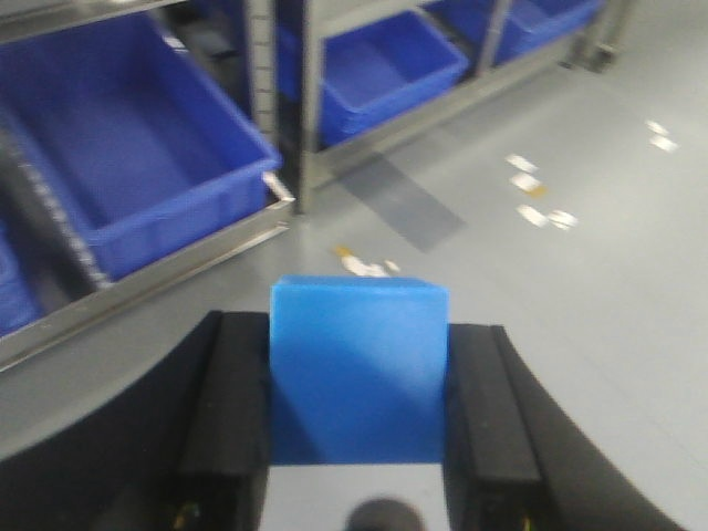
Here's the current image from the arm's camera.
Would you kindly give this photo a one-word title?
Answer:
Grasped
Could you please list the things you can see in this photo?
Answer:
A gripper with a block in its grasp, metal shelving with plastic bins, and a grey floor with some small pale pieces on it.
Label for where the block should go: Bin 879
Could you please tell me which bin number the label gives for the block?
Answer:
The label says the block should go in bin 879.
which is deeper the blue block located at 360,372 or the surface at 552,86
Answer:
the surface at 552,86
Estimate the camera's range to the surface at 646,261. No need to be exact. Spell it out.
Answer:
five feet
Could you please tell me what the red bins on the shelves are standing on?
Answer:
The bins are actually blue, on metal shelving.
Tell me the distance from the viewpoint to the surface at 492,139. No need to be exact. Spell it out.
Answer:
six feet
